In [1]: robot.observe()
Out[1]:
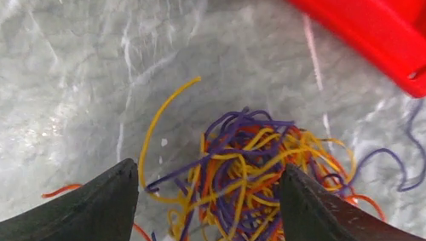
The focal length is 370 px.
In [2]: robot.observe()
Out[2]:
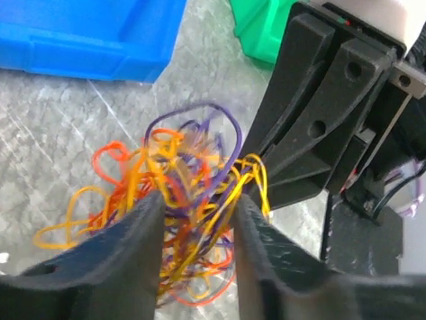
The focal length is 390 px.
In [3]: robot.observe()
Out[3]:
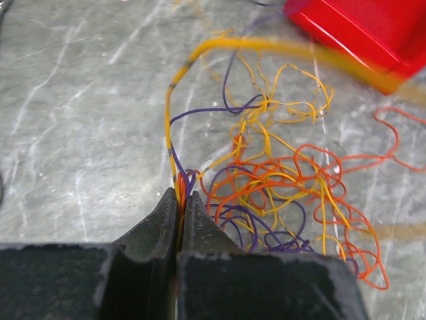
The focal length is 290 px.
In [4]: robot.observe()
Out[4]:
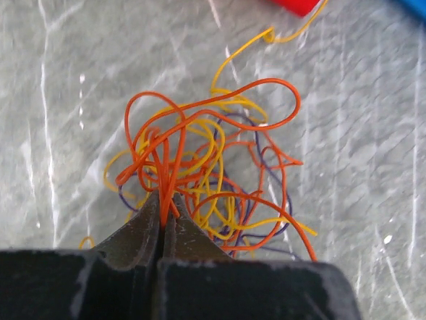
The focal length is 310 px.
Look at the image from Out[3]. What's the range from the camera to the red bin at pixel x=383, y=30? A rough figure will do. approximately 293 millimeters
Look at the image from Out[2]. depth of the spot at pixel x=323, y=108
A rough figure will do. approximately 190 millimeters
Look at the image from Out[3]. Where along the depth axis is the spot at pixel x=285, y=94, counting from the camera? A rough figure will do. approximately 274 millimeters
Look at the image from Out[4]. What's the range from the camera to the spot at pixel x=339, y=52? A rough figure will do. approximately 252 millimeters
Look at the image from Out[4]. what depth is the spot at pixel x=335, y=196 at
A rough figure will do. approximately 251 millimeters
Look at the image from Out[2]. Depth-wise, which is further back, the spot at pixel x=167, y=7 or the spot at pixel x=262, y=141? the spot at pixel x=167, y=7
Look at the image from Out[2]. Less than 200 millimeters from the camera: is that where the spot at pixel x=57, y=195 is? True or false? false
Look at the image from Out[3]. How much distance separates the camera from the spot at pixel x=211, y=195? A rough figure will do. approximately 252 millimeters
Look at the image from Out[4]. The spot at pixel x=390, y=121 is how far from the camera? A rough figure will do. approximately 268 millimeters
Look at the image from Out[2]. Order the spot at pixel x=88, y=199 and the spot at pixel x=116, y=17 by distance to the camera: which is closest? the spot at pixel x=88, y=199
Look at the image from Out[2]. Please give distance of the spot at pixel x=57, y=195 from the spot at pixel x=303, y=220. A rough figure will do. approximately 254 millimeters
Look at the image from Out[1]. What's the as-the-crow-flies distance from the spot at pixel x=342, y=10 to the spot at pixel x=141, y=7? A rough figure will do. approximately 106 millimeters
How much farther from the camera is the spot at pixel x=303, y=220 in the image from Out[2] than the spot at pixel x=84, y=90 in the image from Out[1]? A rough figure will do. 228 millimeters
